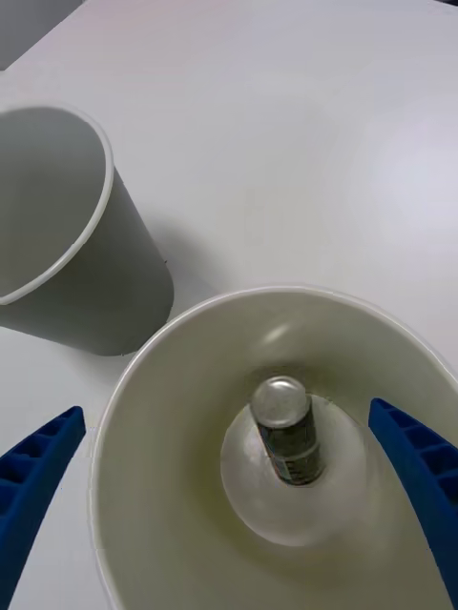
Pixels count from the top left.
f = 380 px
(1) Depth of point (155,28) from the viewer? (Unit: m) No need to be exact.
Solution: 0.73 m
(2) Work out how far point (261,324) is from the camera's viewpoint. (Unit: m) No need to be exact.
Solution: 0.26 m
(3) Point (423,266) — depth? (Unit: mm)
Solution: 448 mm
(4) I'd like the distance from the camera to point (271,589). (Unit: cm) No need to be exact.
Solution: 28 cm
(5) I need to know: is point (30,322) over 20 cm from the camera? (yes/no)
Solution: yes
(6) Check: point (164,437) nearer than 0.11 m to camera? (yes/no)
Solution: no
